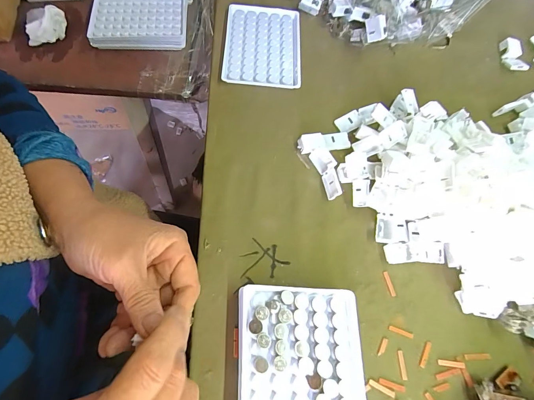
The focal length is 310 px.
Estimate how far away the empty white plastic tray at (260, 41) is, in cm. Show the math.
Opposite edges: (259, 6), (259, 86)
True size ≈ 10.1 cm
Size in pixels = 86 - 6 = 80 px
Depth = focal length * true size / size in pixels = 310 * 10.1 / 80 = 39.1 cm
